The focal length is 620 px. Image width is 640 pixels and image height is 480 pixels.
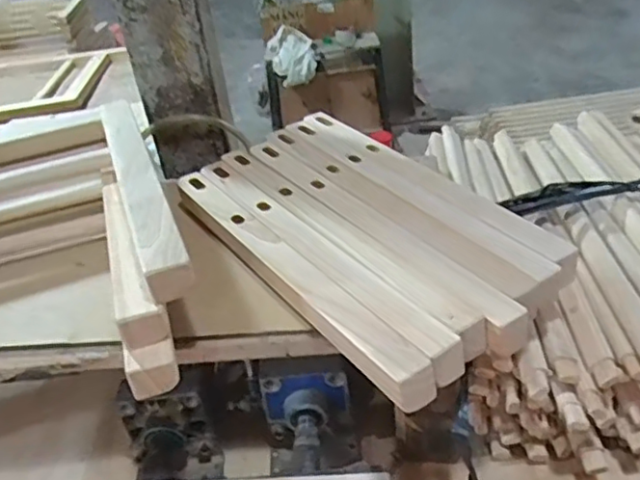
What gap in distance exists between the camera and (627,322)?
1.984 ft

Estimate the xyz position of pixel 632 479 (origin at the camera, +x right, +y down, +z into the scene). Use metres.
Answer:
(0.314, 0.240, 0.624)

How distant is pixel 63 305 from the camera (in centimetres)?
62.2

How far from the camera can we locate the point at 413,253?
581 mm

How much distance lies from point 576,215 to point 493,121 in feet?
4.081

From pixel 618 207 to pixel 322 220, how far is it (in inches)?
13.98

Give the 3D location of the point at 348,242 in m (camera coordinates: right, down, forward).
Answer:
(0.028, 0.002, 0.605)

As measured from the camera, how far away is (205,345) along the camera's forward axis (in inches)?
22.78

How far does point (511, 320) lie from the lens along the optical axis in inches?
19.77

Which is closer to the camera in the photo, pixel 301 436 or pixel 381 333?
pixel 381 333

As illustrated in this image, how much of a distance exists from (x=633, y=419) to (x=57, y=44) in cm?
241.6

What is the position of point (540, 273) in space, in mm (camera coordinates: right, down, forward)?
(194, 29, 548)

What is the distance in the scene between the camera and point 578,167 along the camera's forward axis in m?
0.798

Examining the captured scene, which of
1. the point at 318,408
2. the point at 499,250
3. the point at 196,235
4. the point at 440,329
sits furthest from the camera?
the point at 196,235

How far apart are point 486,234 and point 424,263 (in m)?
0.077

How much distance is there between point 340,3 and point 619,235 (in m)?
1.949

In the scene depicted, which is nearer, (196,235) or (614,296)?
(614,296)

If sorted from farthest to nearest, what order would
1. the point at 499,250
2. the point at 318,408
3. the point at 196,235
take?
the point at 196,235, the point at 318,408, the point at 499,250

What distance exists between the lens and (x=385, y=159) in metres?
0.735

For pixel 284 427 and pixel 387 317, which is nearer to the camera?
pixel 387 317

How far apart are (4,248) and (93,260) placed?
110 mm

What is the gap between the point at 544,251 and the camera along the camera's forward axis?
569 mm

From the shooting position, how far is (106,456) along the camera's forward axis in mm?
725
